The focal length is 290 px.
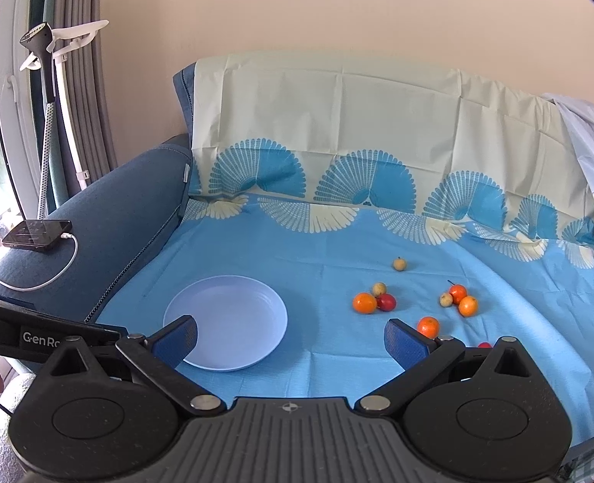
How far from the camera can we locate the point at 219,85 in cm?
66.2

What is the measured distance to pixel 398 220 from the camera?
697mm

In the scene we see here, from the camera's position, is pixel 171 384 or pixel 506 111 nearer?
pixel 171 384

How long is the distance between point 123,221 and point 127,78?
27.83 inches

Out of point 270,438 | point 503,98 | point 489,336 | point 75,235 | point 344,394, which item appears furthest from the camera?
point 503,98

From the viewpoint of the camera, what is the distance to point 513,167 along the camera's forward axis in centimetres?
62.5

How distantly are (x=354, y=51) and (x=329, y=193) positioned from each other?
0.389m

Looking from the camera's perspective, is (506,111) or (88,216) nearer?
(88,216)

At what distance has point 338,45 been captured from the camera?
66.3cm

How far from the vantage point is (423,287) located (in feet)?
1.713

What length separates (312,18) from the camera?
633mm

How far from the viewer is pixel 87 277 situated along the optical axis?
0.383m

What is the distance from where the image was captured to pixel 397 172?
704mm

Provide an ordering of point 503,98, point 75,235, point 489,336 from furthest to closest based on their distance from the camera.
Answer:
point 503,98
point 489,336
point 75,235

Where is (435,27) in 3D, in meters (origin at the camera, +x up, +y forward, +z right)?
(0.610, 0.573, 0.394)

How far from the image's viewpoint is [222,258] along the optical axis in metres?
0.582

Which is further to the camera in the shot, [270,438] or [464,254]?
[464,254]

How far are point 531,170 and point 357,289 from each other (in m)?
0.675

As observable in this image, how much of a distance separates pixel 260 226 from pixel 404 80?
522 mm

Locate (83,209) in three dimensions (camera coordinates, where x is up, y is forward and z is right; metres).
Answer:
(0.065, 0.431, -0.400)

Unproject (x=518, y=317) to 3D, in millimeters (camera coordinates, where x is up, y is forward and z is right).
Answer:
(-144, 431, 441)

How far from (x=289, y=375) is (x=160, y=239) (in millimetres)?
436

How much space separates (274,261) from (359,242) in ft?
0.649
